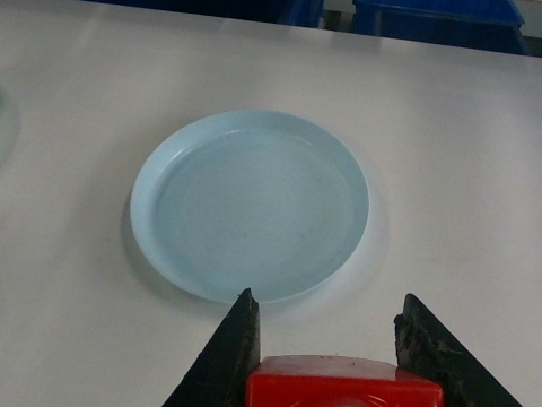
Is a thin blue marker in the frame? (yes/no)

no

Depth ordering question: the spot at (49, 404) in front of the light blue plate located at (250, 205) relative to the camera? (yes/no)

yes

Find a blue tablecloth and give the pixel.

This photo doesn't show any blue tablecloth.

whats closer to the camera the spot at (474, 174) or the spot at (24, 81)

The spot at (474, 174), by the look of it.

